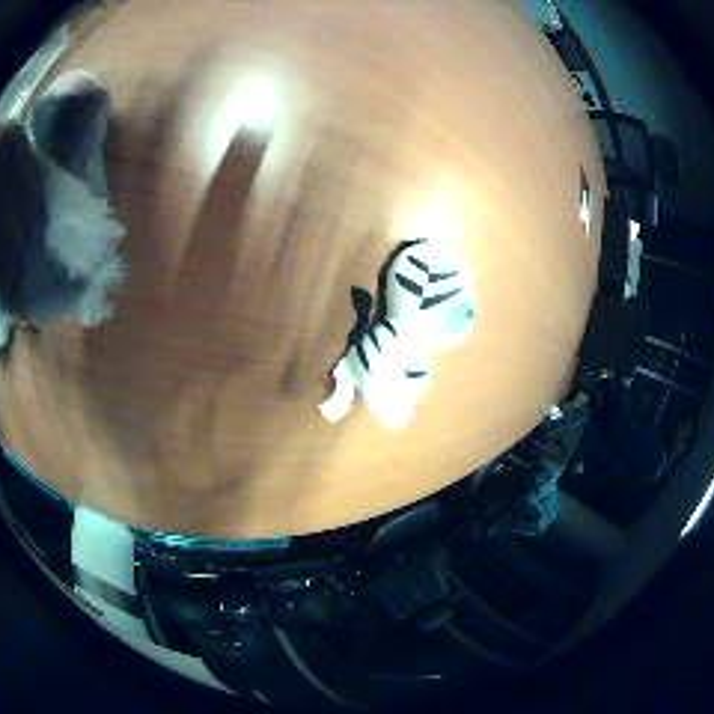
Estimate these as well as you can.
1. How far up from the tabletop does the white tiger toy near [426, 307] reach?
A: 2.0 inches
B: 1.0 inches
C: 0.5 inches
A
